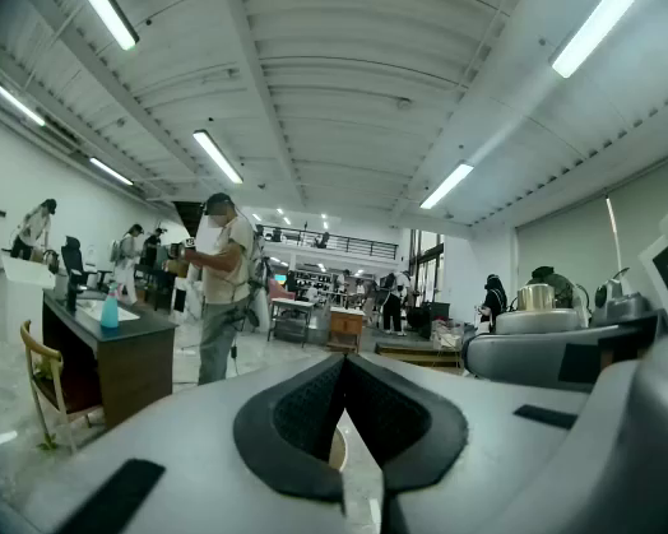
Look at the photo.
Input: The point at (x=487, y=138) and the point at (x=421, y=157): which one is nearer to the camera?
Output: point at (x=487, y=138)
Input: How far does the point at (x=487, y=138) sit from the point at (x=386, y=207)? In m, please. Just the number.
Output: 2.21
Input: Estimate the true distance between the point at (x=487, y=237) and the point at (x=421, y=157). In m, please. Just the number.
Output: 2.36
